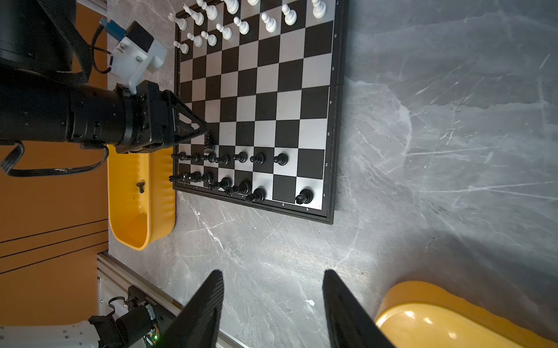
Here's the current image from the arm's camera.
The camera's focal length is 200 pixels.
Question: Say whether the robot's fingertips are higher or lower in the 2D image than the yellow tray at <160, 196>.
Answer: lower

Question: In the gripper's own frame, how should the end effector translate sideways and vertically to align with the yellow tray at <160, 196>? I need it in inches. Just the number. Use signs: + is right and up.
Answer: [-8.6, -5.2]

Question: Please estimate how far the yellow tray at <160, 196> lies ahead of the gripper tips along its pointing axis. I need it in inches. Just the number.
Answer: 10.3

